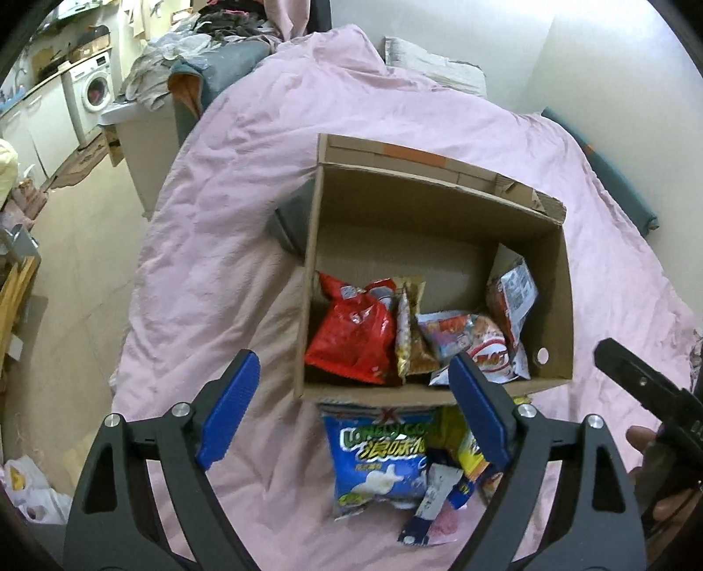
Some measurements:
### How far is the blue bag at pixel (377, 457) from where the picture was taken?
The camera is 17.7 cm from the blue bag at pixel (377, 457).

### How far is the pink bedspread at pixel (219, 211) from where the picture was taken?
The camera is 32.5 cm from the pink bedspread at pixel (219, 211).

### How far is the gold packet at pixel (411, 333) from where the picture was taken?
The camera is 25.8 cm from the gold packet at pixel (411, 333).

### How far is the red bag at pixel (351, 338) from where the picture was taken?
The camera is 21.4 cm from the red bag at pixel (351, 338).

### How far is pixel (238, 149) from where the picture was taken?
The camera is 36.7 cm from pixel (238, 149).

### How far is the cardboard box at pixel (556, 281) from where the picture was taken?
The camera is 25.0 cm from the cardboard box at pixel (556, 281).

